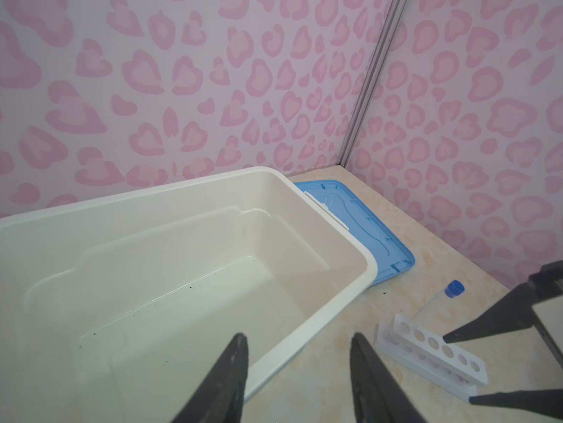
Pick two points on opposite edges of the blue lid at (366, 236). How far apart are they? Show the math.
Physical size ≈ 33.5 cm
Opposite edges: (324, 180), (396, 275)
Size in the image = sqrt((396 - 324)^2 + (275 - 180)^2) = 119 px
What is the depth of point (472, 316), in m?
0.486
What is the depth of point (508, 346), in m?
0.450
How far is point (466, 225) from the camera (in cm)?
67.4
